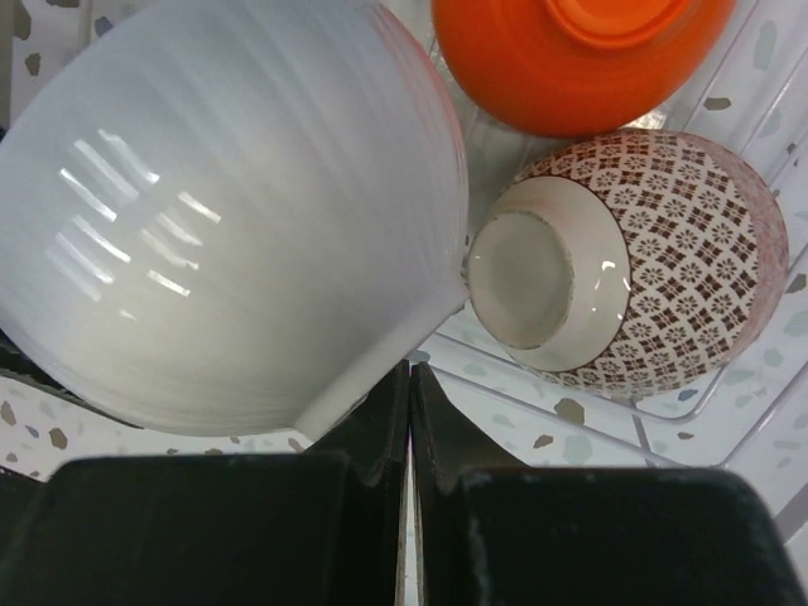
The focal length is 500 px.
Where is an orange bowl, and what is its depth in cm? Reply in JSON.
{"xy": [559, 68], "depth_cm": 16.4}
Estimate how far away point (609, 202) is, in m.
0.166
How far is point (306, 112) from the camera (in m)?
0.096
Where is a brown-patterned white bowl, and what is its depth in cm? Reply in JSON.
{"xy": [629, 259], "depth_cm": 16.1}
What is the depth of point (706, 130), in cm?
23.2
